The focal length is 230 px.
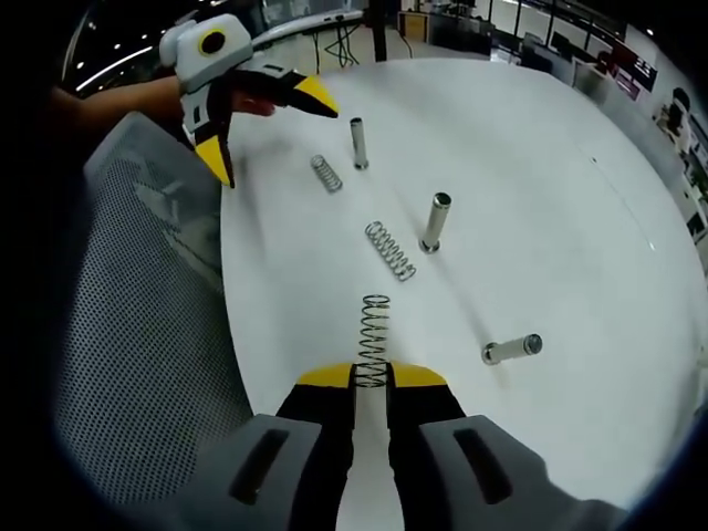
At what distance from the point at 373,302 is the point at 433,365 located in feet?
0.205

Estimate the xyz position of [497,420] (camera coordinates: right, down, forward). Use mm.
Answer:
(95, 112, 117)

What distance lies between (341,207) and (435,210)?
9.9cm

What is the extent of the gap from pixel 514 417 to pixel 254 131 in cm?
48.3

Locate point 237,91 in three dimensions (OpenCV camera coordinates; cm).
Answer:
(-13.3, -18.3, 17.2)

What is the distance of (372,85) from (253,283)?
0.407m

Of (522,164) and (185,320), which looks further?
(522,164)

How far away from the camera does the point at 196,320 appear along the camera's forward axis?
175 mm

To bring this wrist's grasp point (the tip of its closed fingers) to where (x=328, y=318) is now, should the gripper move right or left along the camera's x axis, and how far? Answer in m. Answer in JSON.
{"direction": "left", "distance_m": 0.029}

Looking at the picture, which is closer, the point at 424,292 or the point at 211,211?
the point at 424,292

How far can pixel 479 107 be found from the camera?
29.9cm

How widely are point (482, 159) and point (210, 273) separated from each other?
0.341 metres

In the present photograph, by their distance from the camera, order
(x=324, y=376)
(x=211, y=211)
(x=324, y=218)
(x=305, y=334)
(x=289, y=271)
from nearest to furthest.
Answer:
(x=324, y=376), (x=305, y=334), (x=289, y=271), (x=324, y=218), (x=211, y=211)

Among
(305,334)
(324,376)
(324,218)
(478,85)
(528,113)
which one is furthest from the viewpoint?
(478,85)

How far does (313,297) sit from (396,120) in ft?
0.860

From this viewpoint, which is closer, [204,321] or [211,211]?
[204,321]

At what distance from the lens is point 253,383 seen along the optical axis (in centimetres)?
14.8

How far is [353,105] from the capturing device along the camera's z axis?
0.313 metres

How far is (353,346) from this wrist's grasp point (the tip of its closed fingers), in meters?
0.032

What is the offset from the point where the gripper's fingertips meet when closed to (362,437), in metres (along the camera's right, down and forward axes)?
(-0.004, 0.055, 0.000)

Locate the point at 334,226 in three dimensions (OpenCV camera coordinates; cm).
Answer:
(-2.5, -3.3, 20.4)

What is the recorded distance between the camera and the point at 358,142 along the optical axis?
20.6 cm

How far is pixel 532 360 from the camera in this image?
0.133 m

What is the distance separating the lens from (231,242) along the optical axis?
211mm

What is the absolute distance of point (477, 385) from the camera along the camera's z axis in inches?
5.22

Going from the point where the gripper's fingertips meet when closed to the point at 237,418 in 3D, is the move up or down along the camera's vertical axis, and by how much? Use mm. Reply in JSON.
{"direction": "down", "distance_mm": 68}

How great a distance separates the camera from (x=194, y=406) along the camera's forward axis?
119mm
